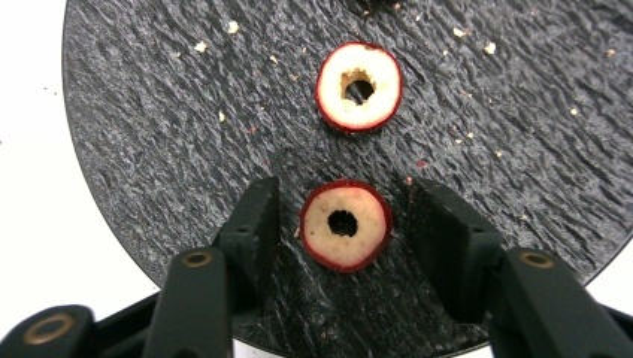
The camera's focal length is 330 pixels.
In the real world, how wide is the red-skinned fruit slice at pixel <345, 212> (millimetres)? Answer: 29
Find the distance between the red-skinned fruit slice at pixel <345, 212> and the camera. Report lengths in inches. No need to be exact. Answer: 4
